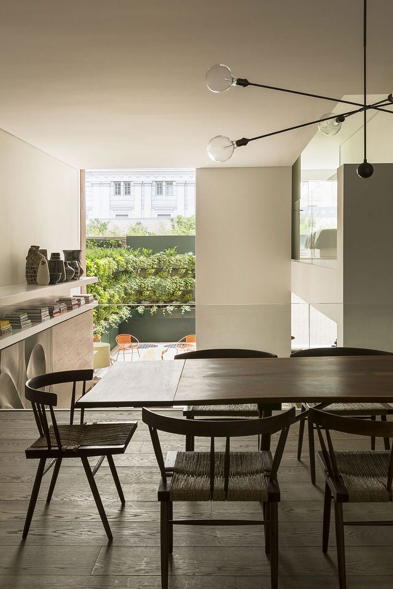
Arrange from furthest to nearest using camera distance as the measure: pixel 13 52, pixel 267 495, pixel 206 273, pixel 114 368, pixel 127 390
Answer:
pixel 206 273
pixel 13 52
pixel 114 368
pixel 127 390
pixel 267 495

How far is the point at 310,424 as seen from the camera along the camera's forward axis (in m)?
2.84

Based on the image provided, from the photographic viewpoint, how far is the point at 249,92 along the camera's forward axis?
4.55 meters

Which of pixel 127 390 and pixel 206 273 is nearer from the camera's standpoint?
pixel 127 390

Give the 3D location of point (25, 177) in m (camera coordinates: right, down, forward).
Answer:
(-1.93, -1.31, 6.49)

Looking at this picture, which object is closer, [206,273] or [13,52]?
[13,52]

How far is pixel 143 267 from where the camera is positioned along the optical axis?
16.3 m

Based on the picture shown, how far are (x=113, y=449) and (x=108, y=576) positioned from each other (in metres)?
0.50

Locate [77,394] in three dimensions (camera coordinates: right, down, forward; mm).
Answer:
(-1784, 1512, 8600)

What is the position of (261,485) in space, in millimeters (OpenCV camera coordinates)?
(241, 707, 2098)

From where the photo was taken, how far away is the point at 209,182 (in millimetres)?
8508

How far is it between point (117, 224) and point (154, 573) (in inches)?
798

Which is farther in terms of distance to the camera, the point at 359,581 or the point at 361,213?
the point at 361,213

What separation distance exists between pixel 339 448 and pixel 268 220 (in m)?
5.40

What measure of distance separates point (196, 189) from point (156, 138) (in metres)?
2.24

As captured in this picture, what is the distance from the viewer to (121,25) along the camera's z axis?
3.23m

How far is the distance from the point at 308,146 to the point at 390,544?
31.3 feet

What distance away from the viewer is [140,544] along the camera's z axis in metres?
2.45

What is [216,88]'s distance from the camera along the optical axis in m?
2.69

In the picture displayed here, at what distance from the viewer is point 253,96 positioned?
4644mm

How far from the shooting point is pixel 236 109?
16.7ft

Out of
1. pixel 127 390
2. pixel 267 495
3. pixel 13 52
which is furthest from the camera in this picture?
pixel 13 52

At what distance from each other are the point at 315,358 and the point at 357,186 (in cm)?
259
